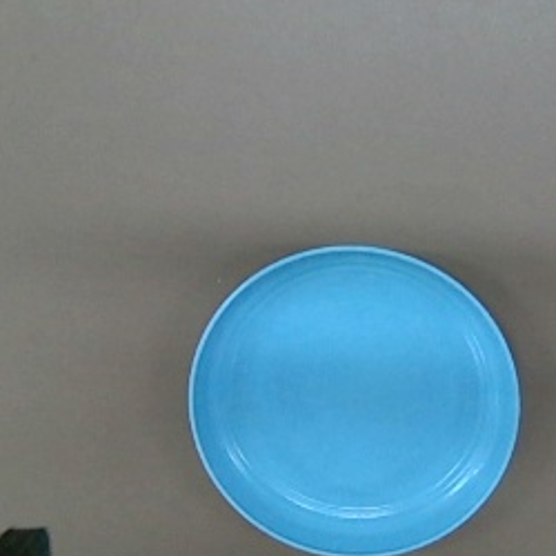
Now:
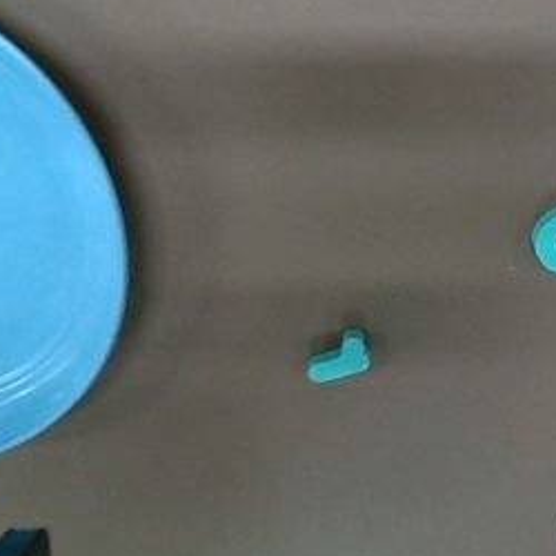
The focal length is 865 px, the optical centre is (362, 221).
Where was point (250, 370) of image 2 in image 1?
out of view
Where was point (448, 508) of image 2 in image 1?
out of view
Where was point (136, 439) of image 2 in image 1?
[480, 551]
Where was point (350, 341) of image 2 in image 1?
out of view
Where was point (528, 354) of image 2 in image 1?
out of view
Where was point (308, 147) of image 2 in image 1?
out of view
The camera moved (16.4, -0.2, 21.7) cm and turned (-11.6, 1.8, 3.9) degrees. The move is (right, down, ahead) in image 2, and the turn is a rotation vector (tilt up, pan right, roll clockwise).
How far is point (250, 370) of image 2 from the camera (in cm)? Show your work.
Match in image 1: out of view, so can't triangulate
Depth by eye ≈ 35.4 cm
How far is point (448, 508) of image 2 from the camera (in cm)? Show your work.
Match in image 1: out of view, so can't triangulate
Depth by eye ≈ 38.0 cm
